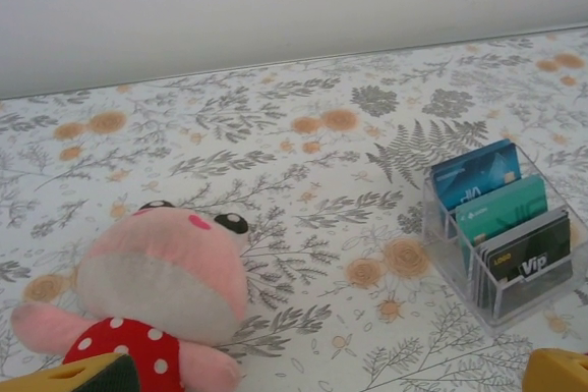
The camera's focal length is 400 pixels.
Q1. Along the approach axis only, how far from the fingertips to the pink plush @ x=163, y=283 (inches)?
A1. 5.2 inches in the pointing direction.

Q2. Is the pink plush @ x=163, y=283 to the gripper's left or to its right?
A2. Confirmed: left.

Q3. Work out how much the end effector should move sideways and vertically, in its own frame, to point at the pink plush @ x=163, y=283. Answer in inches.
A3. Move the gripper 3.9 inches left and 2.6 inches down.

